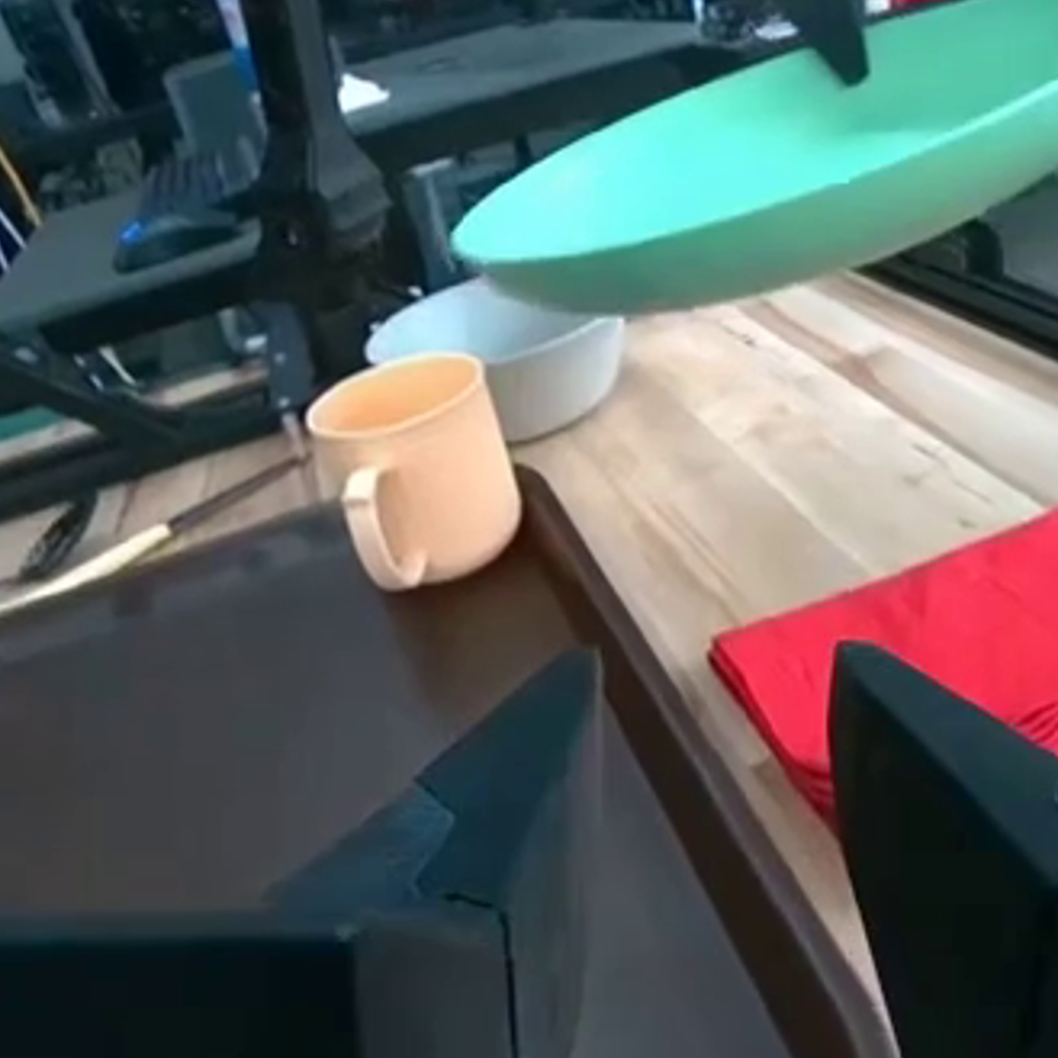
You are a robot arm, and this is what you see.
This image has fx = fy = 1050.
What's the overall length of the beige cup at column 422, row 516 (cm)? 11.3 centimetres
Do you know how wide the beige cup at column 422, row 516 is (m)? 0.078 metres
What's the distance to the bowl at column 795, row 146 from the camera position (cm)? 45.9 centimetres
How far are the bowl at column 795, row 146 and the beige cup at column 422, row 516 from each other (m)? 0.234 metres
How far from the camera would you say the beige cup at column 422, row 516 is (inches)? 18.8 inches
